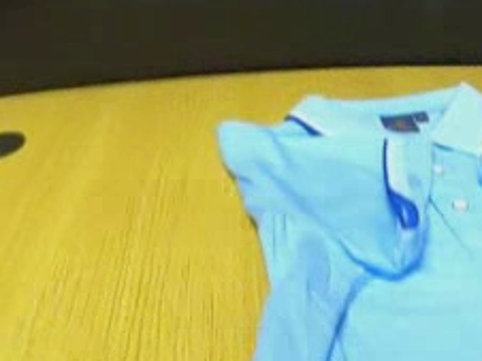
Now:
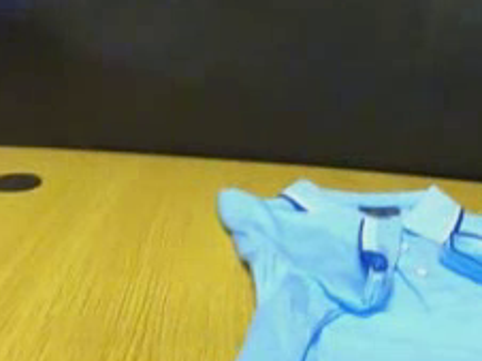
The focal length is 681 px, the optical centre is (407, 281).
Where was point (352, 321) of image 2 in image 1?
[385, 289]
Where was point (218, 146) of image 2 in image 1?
[217, 61]
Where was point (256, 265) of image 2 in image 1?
[266, 226]
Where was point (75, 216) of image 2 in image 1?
[62, 179]
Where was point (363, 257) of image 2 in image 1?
[390, 196]
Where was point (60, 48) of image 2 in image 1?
out of view
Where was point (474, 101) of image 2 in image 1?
out of view
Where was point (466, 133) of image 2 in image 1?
out of view
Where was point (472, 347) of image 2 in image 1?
out of view
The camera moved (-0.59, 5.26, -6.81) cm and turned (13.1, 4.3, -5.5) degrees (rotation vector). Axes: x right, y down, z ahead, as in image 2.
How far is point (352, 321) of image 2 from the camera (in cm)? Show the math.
Match in image 1: (385, 289)
Lens distortion: too large to triangulate
Depth ≈ 39.4 cm
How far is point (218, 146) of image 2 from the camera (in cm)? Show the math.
Match in image 1: (217, 61)
Lens distortion: too large to triangulate
Depth ≈ 69.1 cm
